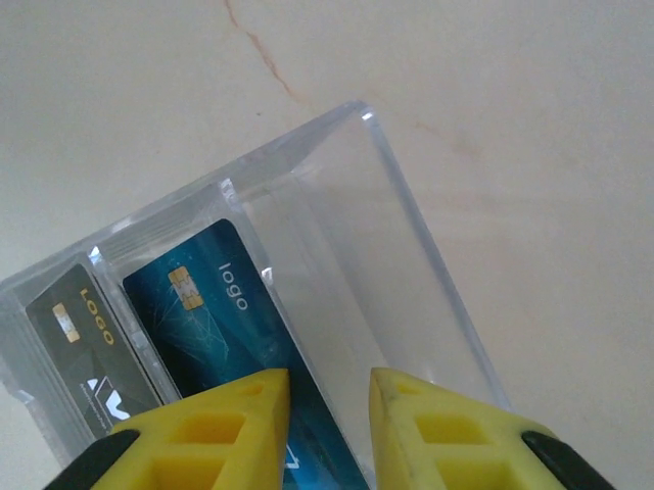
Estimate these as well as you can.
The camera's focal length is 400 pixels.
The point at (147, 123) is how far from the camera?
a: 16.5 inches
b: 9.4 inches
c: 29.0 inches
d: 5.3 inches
d
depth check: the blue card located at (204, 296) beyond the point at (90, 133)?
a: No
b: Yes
a
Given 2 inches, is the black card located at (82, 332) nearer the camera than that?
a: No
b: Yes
a
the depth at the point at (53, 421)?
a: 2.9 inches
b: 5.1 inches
b
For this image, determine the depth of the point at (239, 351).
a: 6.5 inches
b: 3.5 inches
b
